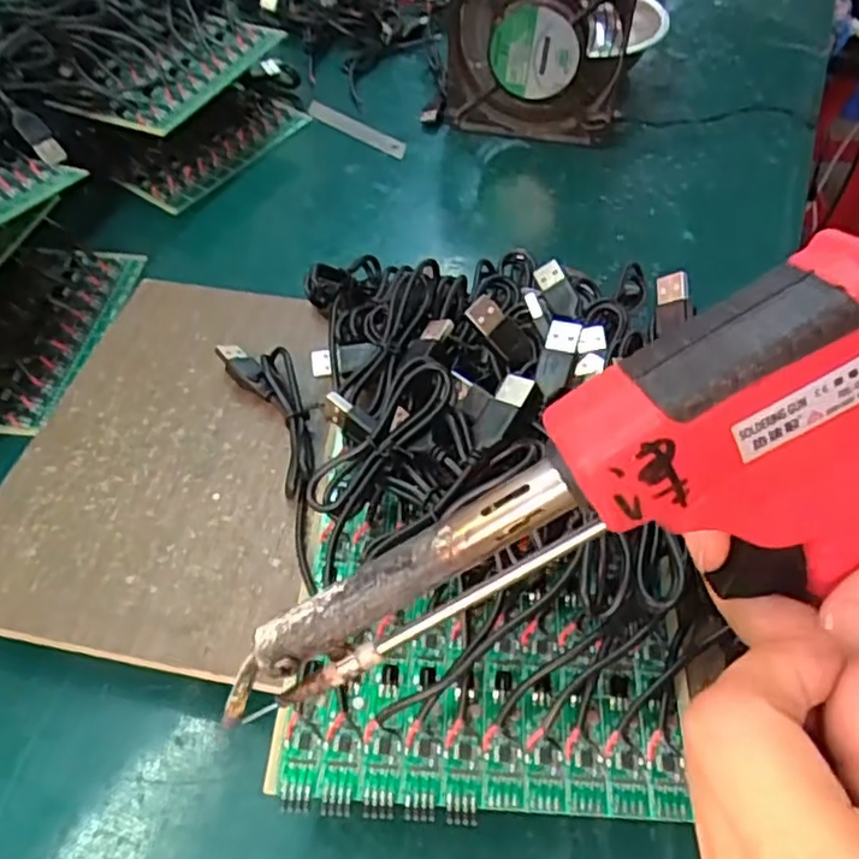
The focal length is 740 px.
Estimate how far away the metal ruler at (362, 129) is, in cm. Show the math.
Endpoints: (308, 107), (405, 153)
Real size ≈ 8.0 cm
Size in the image = √((405 − 308)² + (153 − 107)²) = 107 px
Depth = focal length × real size ÷ size in the image = 740 × 8.0 ÷ 107 = 55.3 cm
